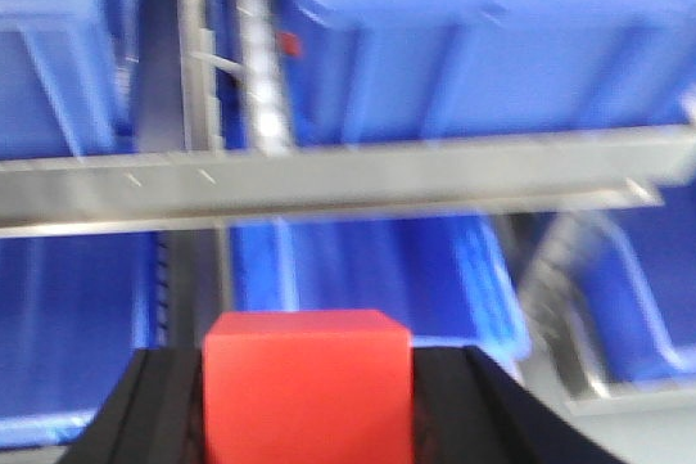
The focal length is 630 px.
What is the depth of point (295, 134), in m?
0.525
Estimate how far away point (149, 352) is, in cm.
11.0
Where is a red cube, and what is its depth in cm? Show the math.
Position in the image: (307, 390)
Opposite edges: (206, 428), (411, 423)
Size in the image = √((411 - 206)² + (428 - 423)²) = 205 px
Physical size ≈ 3.4 cm
Depth = focal length × physical size / size in the image = 630 × 3.4 / 205 = 10.4 cm
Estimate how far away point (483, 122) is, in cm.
52.2
